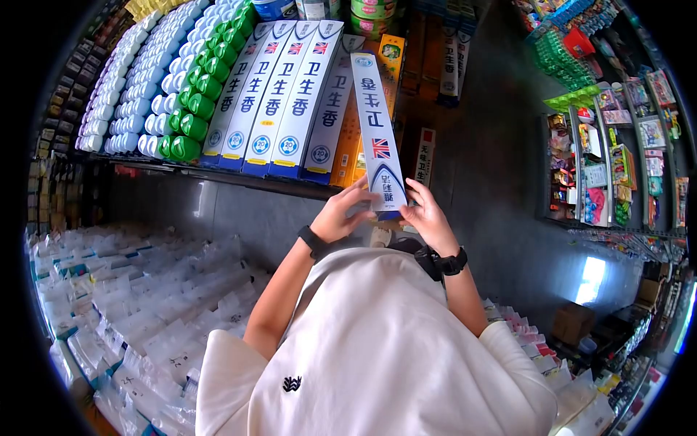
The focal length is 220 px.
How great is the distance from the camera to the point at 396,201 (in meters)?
0.398

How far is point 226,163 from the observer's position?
46.0cm

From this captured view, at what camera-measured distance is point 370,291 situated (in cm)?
30.4

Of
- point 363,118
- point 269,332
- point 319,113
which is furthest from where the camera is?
point 319,113

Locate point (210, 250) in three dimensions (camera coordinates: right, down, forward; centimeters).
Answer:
(-88.5, 17.4, 104.4)

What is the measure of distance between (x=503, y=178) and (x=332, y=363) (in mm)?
1795

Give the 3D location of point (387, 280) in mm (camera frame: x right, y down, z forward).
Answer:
(37, 99, 359)

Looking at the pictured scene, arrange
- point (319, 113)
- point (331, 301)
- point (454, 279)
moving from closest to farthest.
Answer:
point (331, 301) < point (454, 279) < point (319, 113)

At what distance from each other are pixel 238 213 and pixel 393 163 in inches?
51.77

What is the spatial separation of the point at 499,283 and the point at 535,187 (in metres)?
0.837

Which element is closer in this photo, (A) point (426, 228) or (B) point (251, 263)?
(A) point (426, 228)

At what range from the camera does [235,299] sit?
812 millimetres

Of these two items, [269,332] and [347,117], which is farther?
[347,117]

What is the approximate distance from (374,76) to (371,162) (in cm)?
26.7

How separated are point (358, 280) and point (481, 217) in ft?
4.771

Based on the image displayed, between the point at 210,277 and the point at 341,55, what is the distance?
3.402 feet

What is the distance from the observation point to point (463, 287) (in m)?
0.356

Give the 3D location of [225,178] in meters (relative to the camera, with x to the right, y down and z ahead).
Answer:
(-0.507, -0.152, 0.688)

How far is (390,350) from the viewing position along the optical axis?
0.630 ft

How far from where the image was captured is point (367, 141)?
16.44 inches

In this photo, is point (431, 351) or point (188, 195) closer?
point (431, 351)

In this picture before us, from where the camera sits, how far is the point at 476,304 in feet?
1.159

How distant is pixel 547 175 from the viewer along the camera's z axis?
4.277 ft
